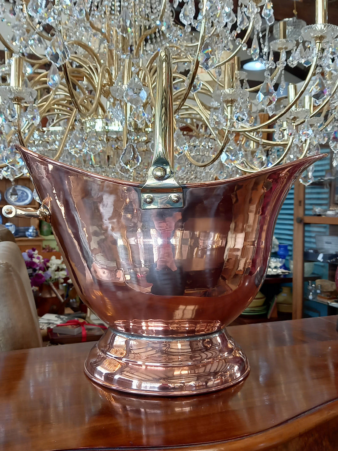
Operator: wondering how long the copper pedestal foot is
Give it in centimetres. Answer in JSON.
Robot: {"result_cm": 22.9}
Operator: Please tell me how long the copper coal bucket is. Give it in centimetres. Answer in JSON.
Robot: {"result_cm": 47.0}
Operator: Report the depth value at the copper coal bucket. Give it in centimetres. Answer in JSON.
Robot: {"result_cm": 83.7}
